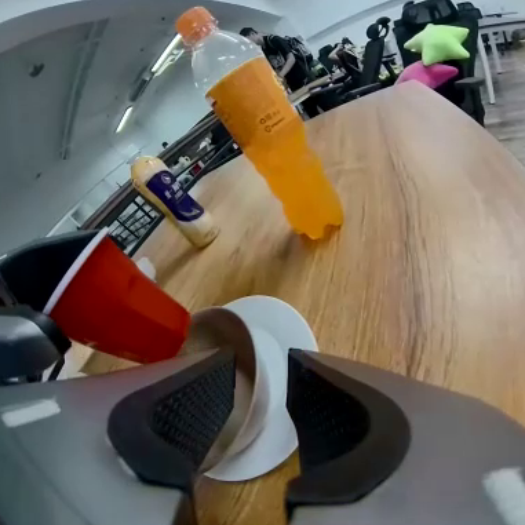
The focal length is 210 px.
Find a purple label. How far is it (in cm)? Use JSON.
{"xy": [164, 183], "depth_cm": 31.9}
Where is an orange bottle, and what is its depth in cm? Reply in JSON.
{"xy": [243, 91], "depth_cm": 13.0}
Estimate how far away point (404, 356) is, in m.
0.107
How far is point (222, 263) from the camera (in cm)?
31.0
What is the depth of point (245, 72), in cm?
12.4
